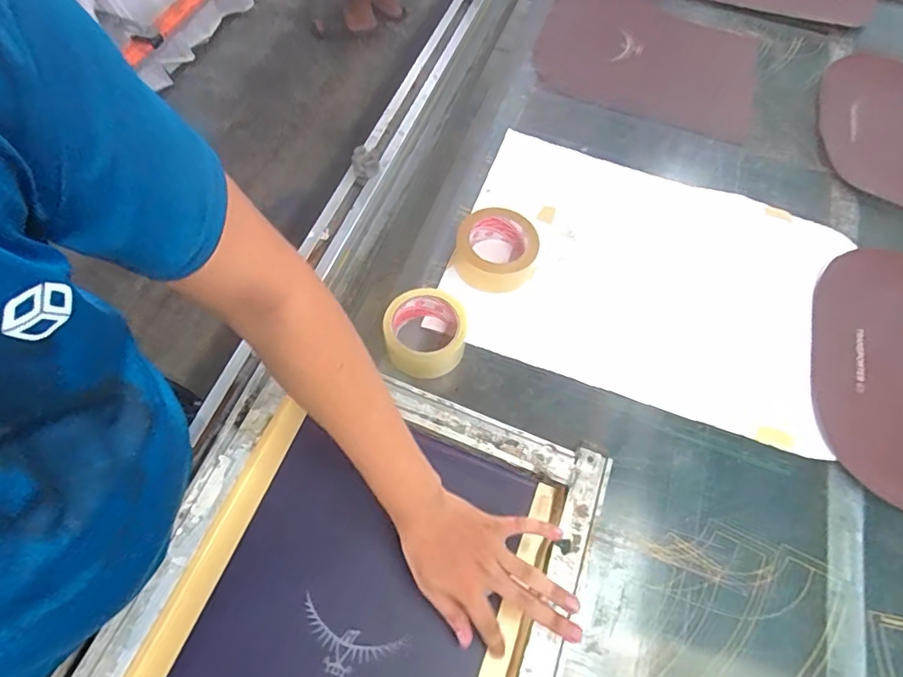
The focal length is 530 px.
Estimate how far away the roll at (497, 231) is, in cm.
71.5
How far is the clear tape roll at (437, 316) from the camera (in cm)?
65.3
